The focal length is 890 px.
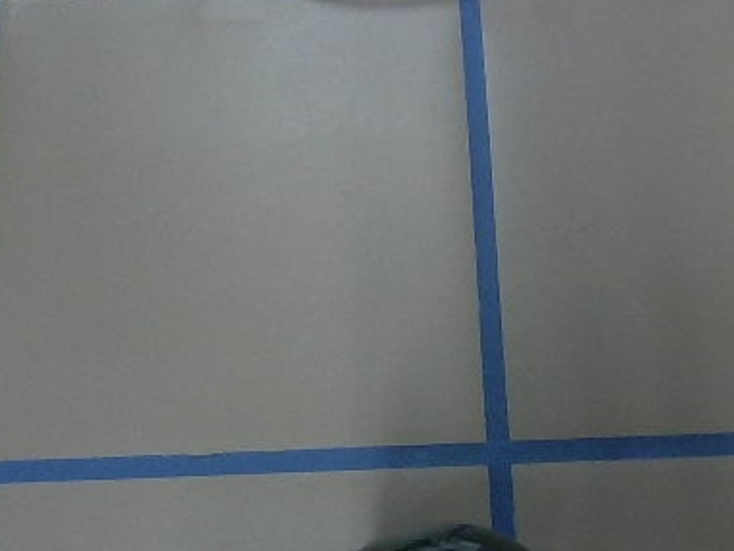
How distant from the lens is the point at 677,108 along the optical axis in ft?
1.384

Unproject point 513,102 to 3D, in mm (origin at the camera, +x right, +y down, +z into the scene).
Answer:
(70, -82, 427)

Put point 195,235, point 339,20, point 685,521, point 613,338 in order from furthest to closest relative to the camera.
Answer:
point 339,20 > point 195,235 > point 613,338 > point 685,521

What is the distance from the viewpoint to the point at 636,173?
412 millimetres

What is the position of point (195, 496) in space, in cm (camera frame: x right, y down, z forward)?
(-7.2, 9.3, 37.0)

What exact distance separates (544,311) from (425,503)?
9.9 cm

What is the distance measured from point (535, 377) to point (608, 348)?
0.114ft

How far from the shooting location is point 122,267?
16.02 inches

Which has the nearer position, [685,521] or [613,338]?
[685,521]

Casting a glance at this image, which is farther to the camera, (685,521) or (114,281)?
(114,281)

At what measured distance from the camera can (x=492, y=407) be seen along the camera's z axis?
37.7 centimetres

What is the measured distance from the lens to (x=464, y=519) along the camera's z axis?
0.361 m

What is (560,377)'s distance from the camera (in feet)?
1.247

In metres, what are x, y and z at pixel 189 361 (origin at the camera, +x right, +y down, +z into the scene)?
(-0.078, 0.038, 0.390)

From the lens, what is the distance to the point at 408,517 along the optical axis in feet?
1.190

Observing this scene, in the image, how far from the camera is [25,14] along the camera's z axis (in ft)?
1.493

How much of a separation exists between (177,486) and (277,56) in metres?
0.210

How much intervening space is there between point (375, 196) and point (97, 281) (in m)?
0.132

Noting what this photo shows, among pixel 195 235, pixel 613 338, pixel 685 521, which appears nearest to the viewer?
pixel 685 521

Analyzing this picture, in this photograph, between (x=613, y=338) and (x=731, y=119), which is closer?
(x=613, y=338)

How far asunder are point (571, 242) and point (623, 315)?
0.133 ft

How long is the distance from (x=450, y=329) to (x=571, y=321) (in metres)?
0.053

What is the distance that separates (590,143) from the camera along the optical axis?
0.418 m
